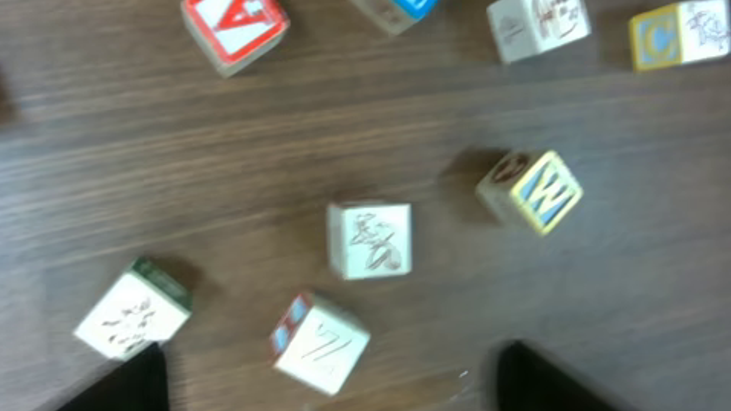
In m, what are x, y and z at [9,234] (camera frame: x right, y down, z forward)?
(-0.148, 0.012, 0.199)

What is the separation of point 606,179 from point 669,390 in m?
0.135

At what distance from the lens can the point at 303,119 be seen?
22.8 cm

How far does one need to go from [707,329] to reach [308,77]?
0.916 ft

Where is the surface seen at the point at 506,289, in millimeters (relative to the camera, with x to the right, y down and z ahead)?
(74, 44, 267)

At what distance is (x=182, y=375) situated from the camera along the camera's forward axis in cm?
22.4

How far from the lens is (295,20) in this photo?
22.3cm

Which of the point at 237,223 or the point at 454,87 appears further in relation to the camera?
the point at 454,87

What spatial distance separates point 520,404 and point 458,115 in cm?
18.3

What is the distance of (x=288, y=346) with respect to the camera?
0.680 feet

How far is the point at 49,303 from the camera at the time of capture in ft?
0.675

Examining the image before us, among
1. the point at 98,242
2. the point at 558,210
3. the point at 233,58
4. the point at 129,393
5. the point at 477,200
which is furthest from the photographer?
the point at 477,200

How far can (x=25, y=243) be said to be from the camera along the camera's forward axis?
201mm

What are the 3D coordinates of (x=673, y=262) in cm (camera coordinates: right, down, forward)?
(17.8, 3.3, 29.6)

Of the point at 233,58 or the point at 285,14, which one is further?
the point at 285,14

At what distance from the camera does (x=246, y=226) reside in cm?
22.6

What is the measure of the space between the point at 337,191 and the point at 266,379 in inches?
3.74

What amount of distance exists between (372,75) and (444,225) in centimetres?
8.2

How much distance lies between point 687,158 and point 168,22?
287mm

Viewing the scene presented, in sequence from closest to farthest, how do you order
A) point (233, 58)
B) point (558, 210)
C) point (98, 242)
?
1. point (233, 58)
2. point (98, 242)
3. point (558, 210)

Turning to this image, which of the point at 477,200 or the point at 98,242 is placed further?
the point at 477,200

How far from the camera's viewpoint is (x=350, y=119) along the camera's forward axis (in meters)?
0.234

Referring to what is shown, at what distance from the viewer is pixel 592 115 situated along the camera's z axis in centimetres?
27.1
